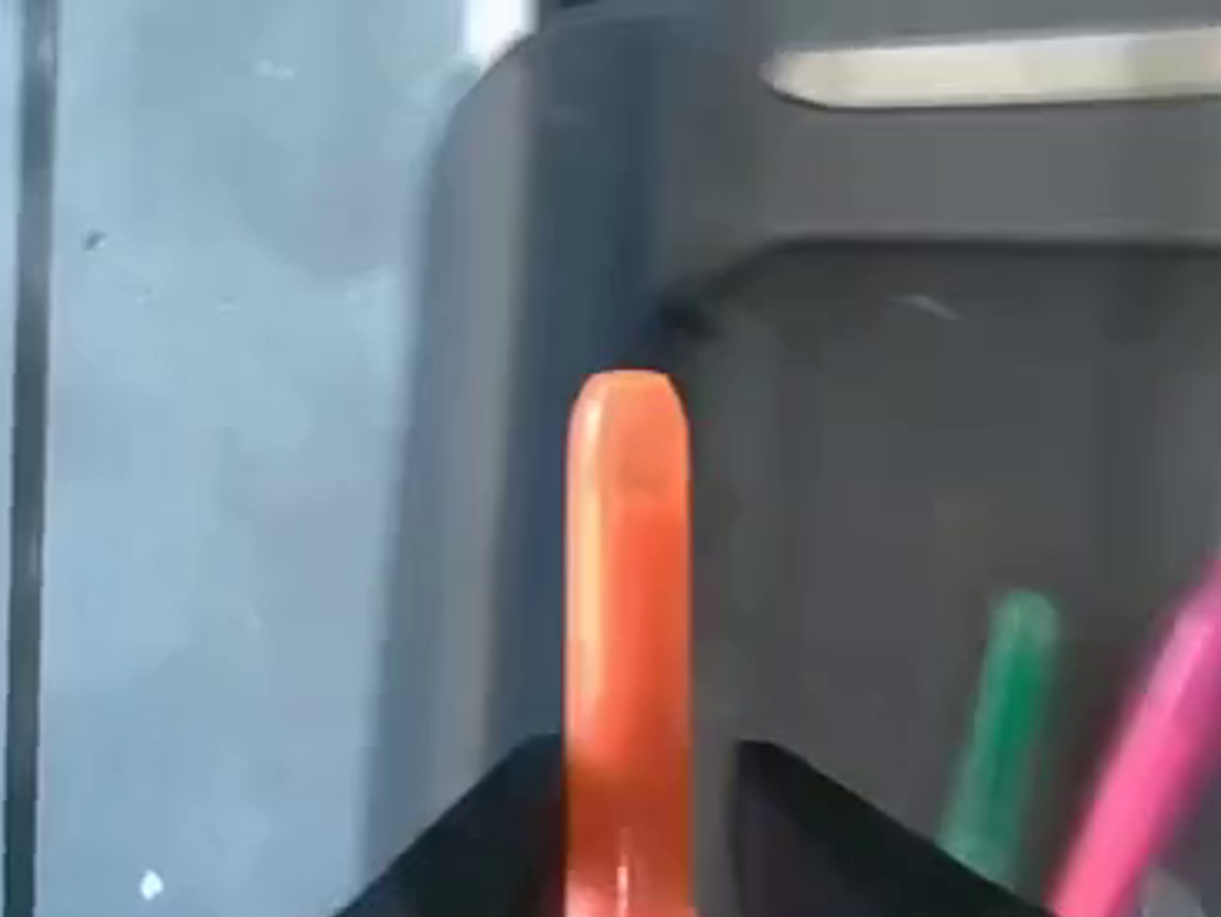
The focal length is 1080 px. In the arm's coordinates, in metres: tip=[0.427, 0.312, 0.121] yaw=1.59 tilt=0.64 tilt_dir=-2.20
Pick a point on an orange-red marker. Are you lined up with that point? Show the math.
Orange-red marker: at (628, 785)
Going straight down, the gripper lands at: (668, 799)
Error right in the image: about 0.002 m
Error up in the image: about 0.003 m
Image right, in the arm's axes = (cos(yaw), sin(yaw)) = (cos(1.59), sin(1.59)) = (-0.019, 1.000)
Image up, in the arm's axes = (-sin(yaw), cos(yaw)) = (-1.000, -0.019)
Move = error right * image right + error up * image up = 0.002 * (-0.019, 1.000) + 0.003 * (-1.000, -0.019) = (-0.003, 0.002) m
Target = tip + move = (0.427, 0.312) + (-0.003, 0.002) = (0.424, 0.314) m
Distance to move = sqrt((-0.003)^2 + 0.002^2) = 0.004 m
Lined up (within 0.02 m)? 0.004 < 0.02, so yes
